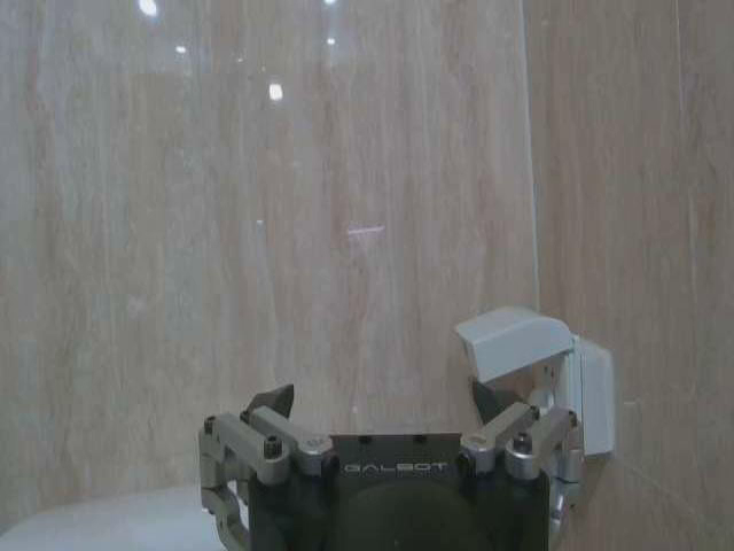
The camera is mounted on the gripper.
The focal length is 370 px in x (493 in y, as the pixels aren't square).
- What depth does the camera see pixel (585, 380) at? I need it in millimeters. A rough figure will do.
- It's about 388 mm away.
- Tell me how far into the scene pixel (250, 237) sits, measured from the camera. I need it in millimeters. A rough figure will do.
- Looks like 490 mm.
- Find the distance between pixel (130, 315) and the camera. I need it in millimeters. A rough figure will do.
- About 488 mm.
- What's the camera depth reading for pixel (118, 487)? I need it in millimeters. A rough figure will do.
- 483 mm or so.
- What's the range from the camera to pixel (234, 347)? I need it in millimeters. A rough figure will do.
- Depth: 491 mm.
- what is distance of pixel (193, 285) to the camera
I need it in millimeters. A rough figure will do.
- The camera is 488 mm from pixel (193, 285).
